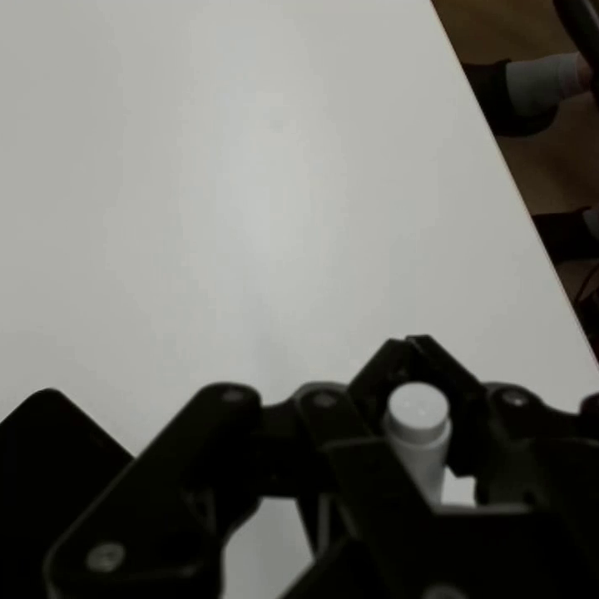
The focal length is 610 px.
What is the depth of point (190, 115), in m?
0.358
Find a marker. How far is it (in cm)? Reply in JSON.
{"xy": [418, 417], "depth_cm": 12.3}
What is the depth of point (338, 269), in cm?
32.7
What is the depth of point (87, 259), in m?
0.309
